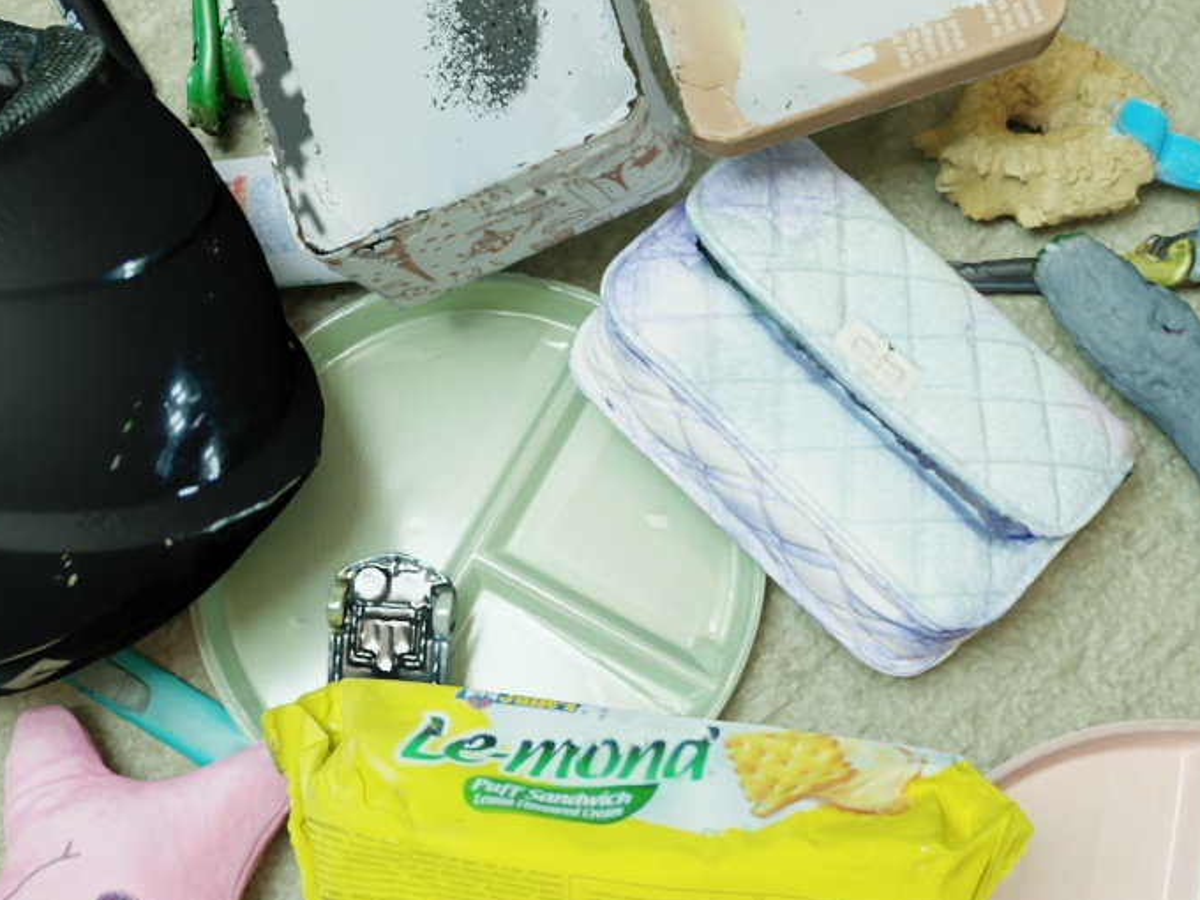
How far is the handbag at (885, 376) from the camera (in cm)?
60.3
